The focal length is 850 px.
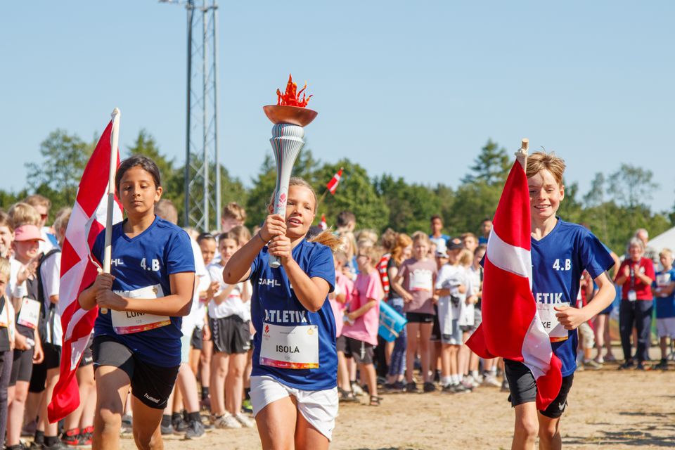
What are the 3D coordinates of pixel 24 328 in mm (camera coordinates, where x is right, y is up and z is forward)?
(-2718, -902, 7352)

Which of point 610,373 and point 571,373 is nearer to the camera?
point 571,373

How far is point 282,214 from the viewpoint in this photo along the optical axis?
4273 mm

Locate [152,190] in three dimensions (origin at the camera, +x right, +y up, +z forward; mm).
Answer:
(-1183, 219, 5418)

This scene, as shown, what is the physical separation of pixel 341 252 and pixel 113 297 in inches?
251

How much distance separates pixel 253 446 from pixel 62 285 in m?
2.92

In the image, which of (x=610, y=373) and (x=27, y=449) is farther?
(x=610, y=373)

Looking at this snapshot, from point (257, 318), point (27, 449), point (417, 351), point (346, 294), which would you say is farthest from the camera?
point (417, 351)

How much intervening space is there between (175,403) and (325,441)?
468 centimetres

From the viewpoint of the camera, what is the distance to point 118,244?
17.3 feet

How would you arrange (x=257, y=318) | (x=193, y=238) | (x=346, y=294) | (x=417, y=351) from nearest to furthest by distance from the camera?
(x=257, y=318) < (x=193, y=238) < (x=346, y=294) < (x=417, y=351)

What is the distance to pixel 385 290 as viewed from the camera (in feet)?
42.2

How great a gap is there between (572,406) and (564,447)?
3094 mm

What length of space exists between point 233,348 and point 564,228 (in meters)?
4.66

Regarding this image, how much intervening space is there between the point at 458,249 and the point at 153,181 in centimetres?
760

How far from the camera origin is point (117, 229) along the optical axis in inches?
213

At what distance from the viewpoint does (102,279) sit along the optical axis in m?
5.07

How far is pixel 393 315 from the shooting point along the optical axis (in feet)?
40.1

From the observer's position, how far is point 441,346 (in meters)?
12.6

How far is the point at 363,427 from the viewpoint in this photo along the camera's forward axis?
30.3 ft

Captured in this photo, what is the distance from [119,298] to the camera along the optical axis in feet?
16.5

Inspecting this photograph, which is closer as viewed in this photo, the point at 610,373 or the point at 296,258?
the point at 296,258

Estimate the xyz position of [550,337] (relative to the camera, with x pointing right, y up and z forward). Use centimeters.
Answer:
(132, -70, 522)
